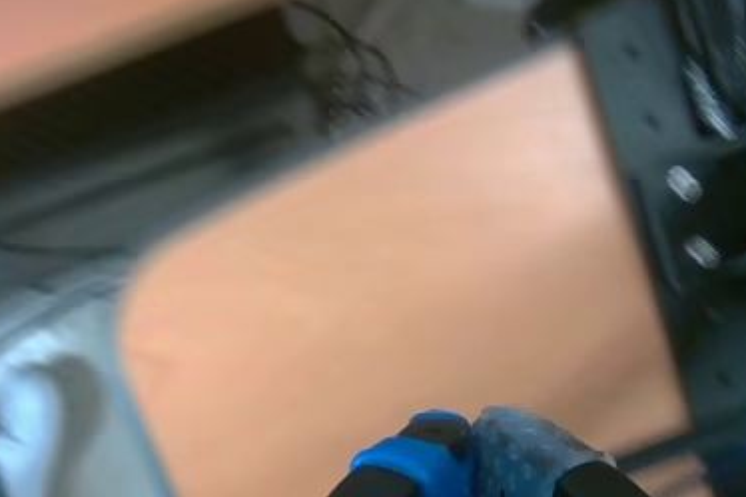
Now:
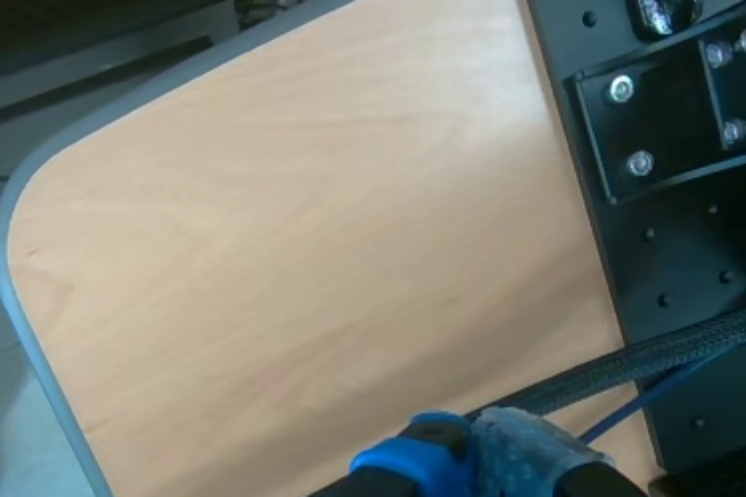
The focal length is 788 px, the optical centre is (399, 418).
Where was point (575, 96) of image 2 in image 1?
[639, 189]
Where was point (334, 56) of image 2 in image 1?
[417, 157]
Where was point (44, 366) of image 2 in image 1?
[141, 433]
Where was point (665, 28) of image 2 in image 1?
[725, 128]
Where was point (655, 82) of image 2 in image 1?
[714, 176]
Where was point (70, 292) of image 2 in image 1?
[172, 369]
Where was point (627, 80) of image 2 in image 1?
[689, 177]
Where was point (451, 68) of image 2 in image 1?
[525, 166]
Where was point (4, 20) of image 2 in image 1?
[108, 116]
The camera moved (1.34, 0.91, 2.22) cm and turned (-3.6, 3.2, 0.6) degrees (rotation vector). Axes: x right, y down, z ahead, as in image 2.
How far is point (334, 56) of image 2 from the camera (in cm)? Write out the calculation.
Same point in image 1: (417, 157)
Lens distortion: small
Corrected for the turn = (417, 157) rotated by (3.6, -3.2, -0.6) degrees = (370, 101)
Parallax in y = 101 - 56 = 45 px
Pixels from centre = 101 - 418 = -317 px
Depth = (focal length * move down - pixels from centre * move ahead) / parallax = (788 * 0.91 - (-317) * 2.22) / 45 = (717.08 - (-703.74)) / 45 = 1420.82 / 45 = 31.6 cm
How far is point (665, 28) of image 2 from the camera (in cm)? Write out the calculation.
Same point in image 1: (725, 128)
Lens distortion: small
Corrected for the turn = (725, 128) rotated by (3.6, -3.2, -0.6) degrees = (679, 74)
Parallax in y = 74 - 28 = 46 px
Pixels from centre = 74 - 418 = -344 px
Depth = (focal length * move down - pixels from centre * move ahead) / parallax = (788 * 0.91 - (-344) * 2.22) / 46 = (717.08 - (-763.68)) / 46 = 1480.76 / 46 = 32.2 cm
